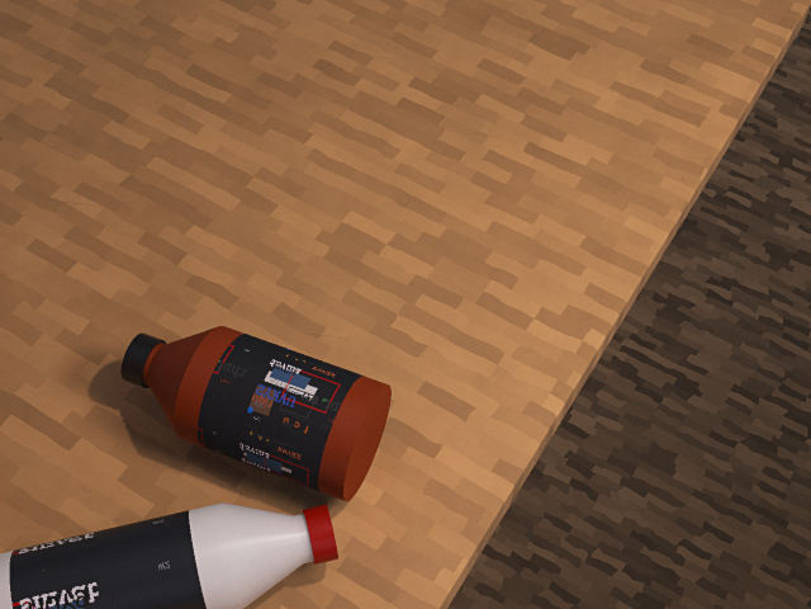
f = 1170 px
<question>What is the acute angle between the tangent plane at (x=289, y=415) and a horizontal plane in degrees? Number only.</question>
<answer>26</answer>
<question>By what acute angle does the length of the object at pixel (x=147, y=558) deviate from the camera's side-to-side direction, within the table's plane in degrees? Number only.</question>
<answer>15</answer>
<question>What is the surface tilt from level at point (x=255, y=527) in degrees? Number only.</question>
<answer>25</answer>
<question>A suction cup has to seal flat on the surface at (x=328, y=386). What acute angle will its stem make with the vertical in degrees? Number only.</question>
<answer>14</answer>
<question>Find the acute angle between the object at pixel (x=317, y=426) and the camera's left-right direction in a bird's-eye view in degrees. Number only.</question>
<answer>22</answer>
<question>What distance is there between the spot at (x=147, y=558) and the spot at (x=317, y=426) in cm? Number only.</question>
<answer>11.0</answer>
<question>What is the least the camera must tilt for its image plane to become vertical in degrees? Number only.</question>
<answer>56</answer>
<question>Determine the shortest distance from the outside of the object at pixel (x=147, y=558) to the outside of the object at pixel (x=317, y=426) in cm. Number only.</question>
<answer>0.7</answer>
